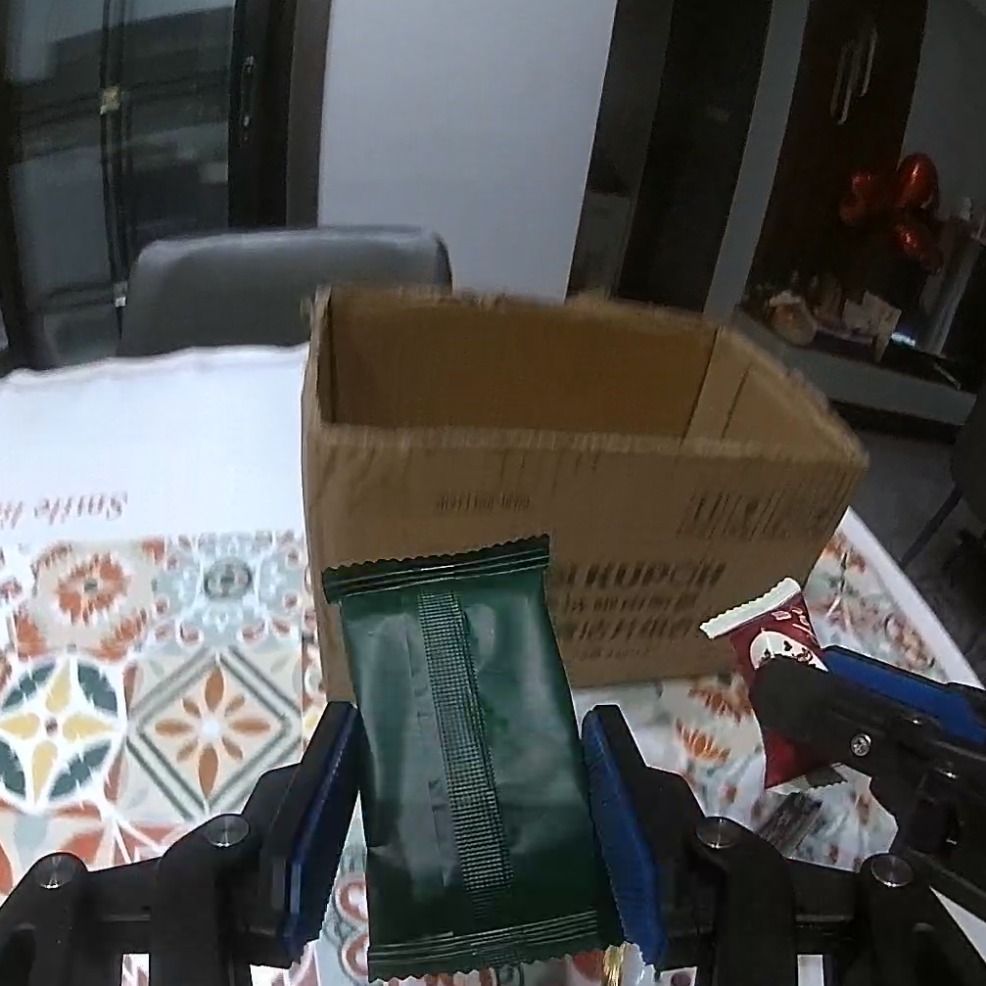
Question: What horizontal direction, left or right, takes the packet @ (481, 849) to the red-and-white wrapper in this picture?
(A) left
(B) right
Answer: (B)

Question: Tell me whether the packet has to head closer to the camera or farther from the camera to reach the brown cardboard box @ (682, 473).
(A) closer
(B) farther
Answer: (B)

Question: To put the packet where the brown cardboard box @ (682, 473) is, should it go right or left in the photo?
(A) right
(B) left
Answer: (A)

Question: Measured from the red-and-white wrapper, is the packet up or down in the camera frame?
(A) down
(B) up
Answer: (A)

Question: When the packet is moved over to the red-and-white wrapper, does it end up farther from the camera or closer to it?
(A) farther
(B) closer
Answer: (A)

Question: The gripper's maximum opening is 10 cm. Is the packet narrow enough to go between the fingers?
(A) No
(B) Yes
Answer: (B)

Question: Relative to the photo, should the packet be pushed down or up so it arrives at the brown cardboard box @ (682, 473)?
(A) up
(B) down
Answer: (A)

